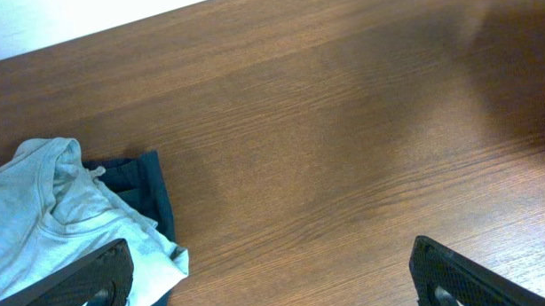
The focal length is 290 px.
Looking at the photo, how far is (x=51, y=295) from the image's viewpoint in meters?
0.062

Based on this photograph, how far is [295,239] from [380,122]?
207mm

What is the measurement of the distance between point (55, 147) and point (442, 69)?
559 mm

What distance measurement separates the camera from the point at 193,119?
42.9 cm

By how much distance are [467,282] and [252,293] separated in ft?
1.103

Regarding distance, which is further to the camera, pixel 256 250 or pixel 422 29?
pixel 422 29

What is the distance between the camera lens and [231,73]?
0.448 meters

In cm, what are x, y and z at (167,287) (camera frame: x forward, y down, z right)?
(29.8, 14.0, -10.9)

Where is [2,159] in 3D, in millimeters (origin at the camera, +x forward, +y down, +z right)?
(418, 9, -395)

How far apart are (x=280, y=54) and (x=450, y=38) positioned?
0.896 ft

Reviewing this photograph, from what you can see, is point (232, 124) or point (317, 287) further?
point (232, 124)

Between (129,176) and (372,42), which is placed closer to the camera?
(129,176)

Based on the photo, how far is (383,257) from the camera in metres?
0.371

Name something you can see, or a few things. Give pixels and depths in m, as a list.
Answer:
- pale grey-blue garment (51, 213): 0.307 m

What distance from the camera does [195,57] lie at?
17.97 inches

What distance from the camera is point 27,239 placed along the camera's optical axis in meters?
0.292

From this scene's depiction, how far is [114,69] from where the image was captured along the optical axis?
455 millimetres

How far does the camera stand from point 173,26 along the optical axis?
473 millimetres
